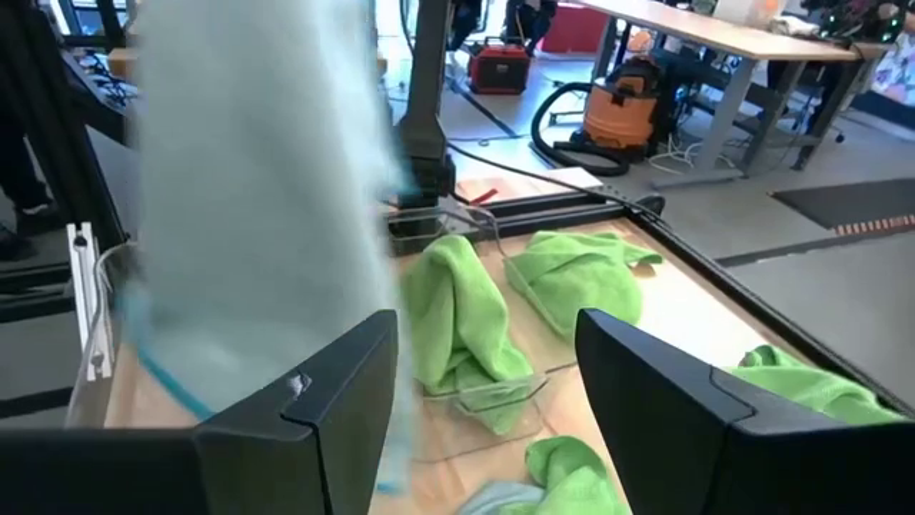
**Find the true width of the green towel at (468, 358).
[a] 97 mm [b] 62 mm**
a

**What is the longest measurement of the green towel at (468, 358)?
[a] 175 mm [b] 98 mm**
a

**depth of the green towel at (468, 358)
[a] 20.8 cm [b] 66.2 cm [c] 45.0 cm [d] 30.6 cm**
c

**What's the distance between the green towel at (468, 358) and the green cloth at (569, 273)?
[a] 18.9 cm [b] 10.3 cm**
a

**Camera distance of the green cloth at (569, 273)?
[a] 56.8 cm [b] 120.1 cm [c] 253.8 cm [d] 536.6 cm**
a

